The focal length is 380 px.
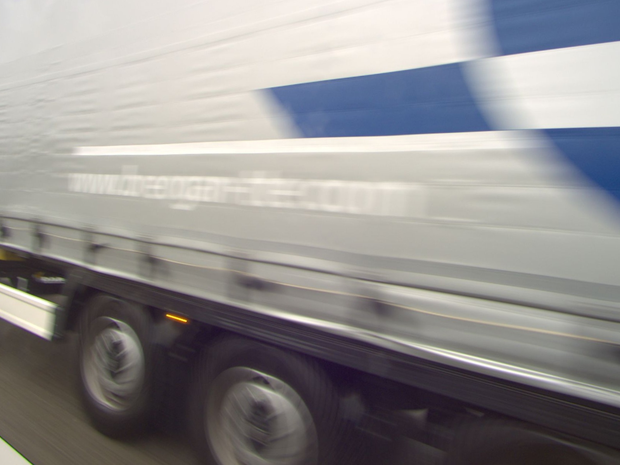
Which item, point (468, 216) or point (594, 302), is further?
point (468, 216)

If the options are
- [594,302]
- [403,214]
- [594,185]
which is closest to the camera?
[594,302]

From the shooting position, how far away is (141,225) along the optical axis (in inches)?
93.7

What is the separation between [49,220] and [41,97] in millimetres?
1017

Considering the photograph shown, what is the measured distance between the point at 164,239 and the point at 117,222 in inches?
20.4

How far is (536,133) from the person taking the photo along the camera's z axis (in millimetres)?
1305

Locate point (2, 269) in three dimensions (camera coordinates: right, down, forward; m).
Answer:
(-2.64, 0.31, 3.21)

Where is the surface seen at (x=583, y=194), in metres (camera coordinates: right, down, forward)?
(0.83, -0.11, 1.19)

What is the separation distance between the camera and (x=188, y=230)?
2081mm

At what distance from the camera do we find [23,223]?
3.11m

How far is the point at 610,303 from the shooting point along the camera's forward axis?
3.73 feet

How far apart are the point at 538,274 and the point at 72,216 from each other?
9.64 feet

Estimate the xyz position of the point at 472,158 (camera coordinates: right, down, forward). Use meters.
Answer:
(0.59, -0.26, 1.41)

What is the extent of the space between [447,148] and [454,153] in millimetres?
110

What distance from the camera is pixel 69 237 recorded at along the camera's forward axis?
101 inches

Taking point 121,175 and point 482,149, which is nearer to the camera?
point 482,149

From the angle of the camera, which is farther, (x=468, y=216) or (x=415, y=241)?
(x=415, y=241)

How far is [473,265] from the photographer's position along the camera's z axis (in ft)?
4.59

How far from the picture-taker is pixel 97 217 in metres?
2.62

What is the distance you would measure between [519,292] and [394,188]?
594 millimetres

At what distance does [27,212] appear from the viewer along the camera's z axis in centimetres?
319

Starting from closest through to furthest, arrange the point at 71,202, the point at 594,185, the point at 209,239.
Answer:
the point at 594,185, the point at 209,239, the point at 71,202

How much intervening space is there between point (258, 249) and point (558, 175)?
48.3 inches
